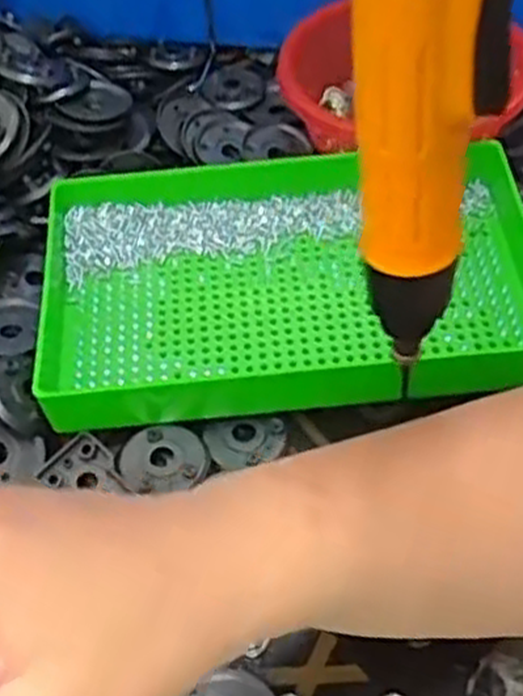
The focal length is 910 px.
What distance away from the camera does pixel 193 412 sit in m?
0.426

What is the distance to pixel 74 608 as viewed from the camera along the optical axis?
21.5cm

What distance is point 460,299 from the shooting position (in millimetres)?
462

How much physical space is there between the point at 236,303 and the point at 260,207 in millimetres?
66

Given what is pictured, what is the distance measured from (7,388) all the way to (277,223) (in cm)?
17.2

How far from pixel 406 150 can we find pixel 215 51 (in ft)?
1.327

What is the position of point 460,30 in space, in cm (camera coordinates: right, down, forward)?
(5.1, -8.0, 23.4)

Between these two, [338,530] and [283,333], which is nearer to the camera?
[338,530]

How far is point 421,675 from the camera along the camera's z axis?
35.6 cm

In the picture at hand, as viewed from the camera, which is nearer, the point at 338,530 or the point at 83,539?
the point at 83,539

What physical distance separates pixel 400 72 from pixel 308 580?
0.141m

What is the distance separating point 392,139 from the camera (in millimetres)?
260

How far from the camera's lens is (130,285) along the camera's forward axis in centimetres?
48.4

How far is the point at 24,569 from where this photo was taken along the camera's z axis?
21.4 cm

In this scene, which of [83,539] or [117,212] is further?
[117,212]

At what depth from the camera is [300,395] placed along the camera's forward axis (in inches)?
16.50

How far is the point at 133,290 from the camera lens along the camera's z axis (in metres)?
0.482

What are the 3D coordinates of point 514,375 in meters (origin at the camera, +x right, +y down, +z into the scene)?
(0.118, 0.013, 0.420)

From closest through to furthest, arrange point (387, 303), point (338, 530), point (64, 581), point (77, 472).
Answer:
1. point (64, 581)
2. point (338, 530)
3. point (387, 303)
4. point (77, 472)

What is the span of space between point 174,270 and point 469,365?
168mm

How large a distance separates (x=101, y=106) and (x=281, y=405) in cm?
21.9

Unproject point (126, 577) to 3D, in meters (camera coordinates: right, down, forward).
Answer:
(-0.034, 0.057, 0.224)

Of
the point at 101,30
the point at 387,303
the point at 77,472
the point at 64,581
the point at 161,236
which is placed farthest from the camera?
the point at 101,30
